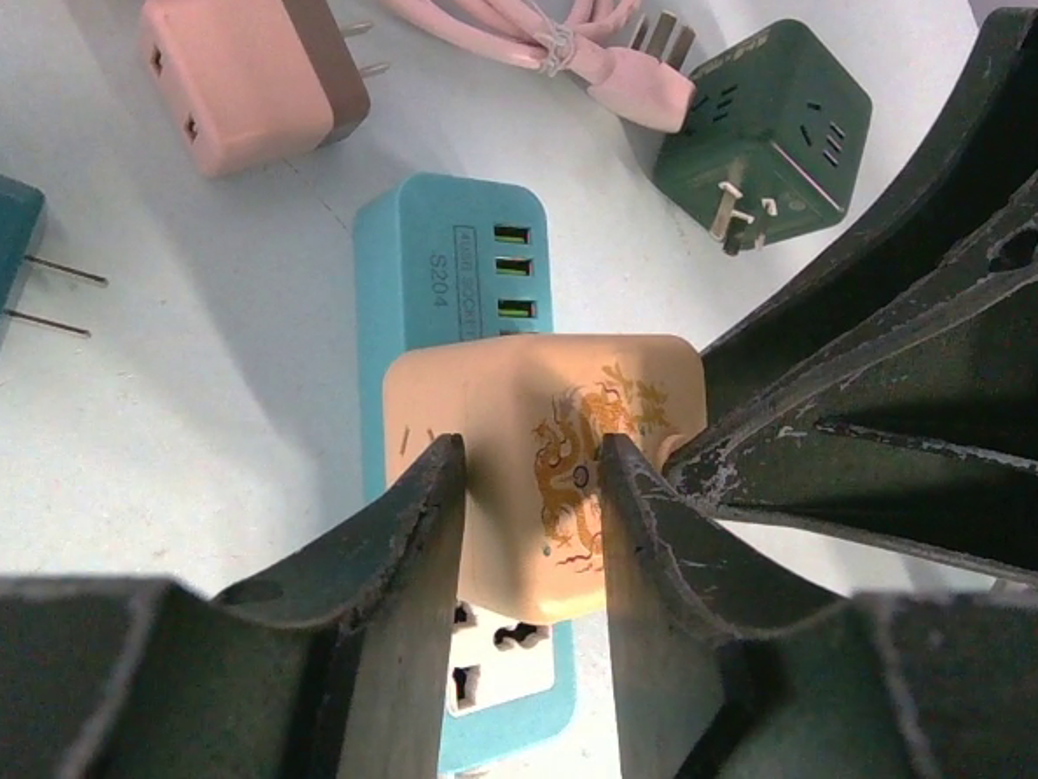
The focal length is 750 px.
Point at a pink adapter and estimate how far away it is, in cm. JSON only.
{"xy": [245, 53], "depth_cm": 18.4}
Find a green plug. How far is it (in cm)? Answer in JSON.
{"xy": [761, 159], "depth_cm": 25.7}
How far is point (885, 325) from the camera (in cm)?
13.9
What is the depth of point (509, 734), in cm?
20.1
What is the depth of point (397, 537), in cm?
9.2
